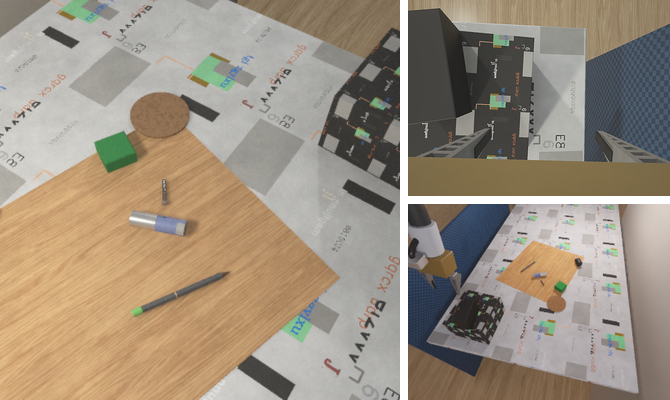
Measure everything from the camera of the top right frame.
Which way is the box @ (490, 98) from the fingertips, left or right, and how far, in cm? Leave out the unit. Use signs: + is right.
-6
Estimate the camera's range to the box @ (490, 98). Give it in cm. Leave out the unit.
22
